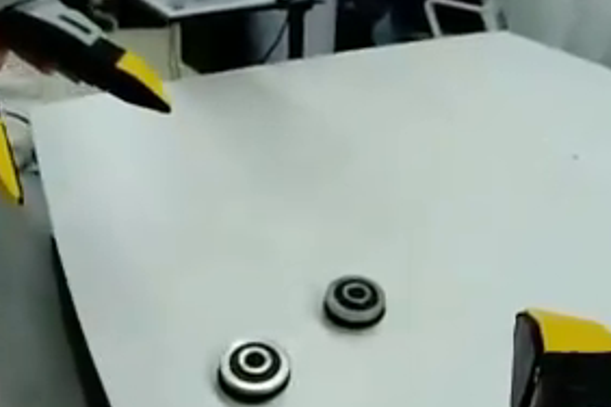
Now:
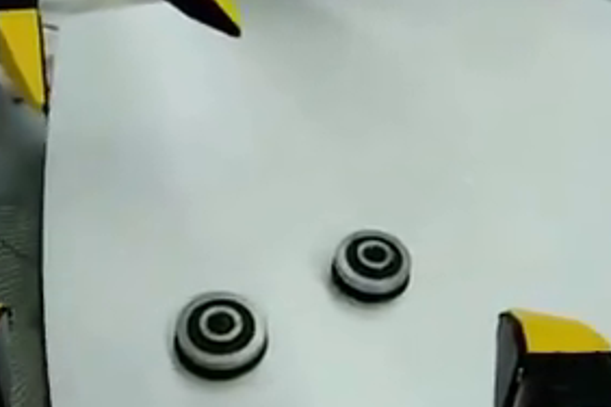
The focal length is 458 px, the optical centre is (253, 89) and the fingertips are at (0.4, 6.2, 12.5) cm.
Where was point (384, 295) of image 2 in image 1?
[368, 322]
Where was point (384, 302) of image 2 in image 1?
[368, 328]
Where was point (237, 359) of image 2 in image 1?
[270, 385]
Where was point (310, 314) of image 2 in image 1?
[314, 344]
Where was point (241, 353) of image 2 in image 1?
[273, 381]
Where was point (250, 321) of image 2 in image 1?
[276, 356]
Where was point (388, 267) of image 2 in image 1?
[369, 301]
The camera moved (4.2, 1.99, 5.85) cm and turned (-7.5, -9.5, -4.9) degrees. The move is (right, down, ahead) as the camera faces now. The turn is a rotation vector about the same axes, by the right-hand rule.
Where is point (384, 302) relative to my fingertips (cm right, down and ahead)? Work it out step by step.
Same point in image 1: (368, 328)
Lens distortion: significant, but it mostly cancels in the depth
With the camera's turn undone = (368, 328) rotated by (7.5, 9.5, 4.9) degrees = (425, 278)
Disparity in x = 425 − 384 = 41 px
Pixels from centre = 425 − 253 = 172 px
Depth = (focal length × move right − pixels from centre × move ahead) ÷ disparity = (458 × 4.2 − 172 × 5.85) ÷ 41 = (1923.6 − 1006.2) ÷ 41 = 917.4 ÷ 41 = 22.4 cm
Right of the camera ≈ 7.2 cm
Down from the camera ≈ 11.6 cm
From the fingertips = (right, down, depth) − fingertips = (7.2, 11.6, 22.4) − (0.4, 6.2, 12.5) = (6.8, 5.4, 9.9) cm
Between the fingers? no
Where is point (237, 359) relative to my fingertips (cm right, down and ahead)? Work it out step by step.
Same point in image 1: (270, 385)
Lens distortion: significant, but it mostly cancels in the depth
With the camera's turn undone = (270, 385) rotated by (7.5, 9.5, 4.9) degrees = (322, 313)
Disparity in x = 322 − 237 = 85 px
Pixels from centre = 322 − 253 = 69 px
Depth = (focal length × move right − pixels from centre × move ahead) ÷ disparity = (458 × 4.2 − 69 × 5.85) ÷ 85 = (1923.6 − 403.65) ÷ 85 = 1519.95 ÷ 85 = 17.9 cm
Right of the camera ≈ -0.7 cm
Down from the camera ≈ 12.1 cm
From the fingertips = (right, down, depth) − fingertips = (-0.7, 12.1, 17.9) − (0.4, 6.2, 12.5) = (-1.1, 5.9, 5.4) cm
Between the fingers? no
